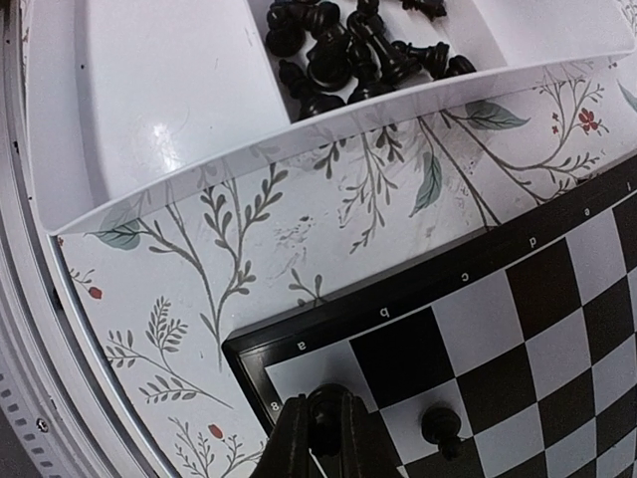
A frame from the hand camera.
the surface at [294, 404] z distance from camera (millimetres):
85
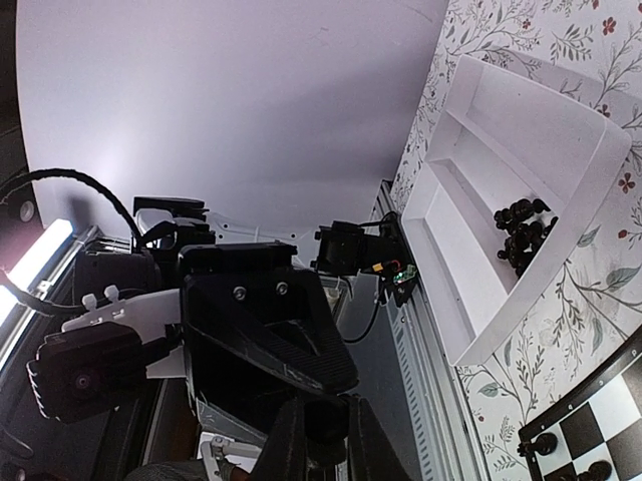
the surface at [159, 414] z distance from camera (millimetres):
3661
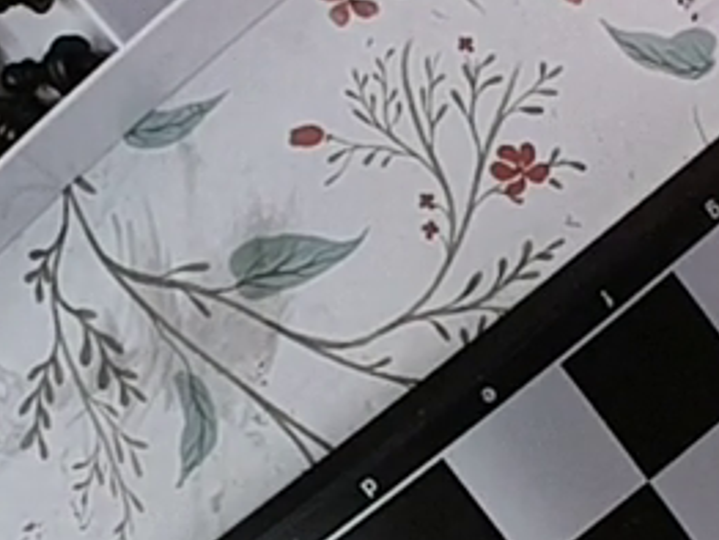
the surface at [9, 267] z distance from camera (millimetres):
224
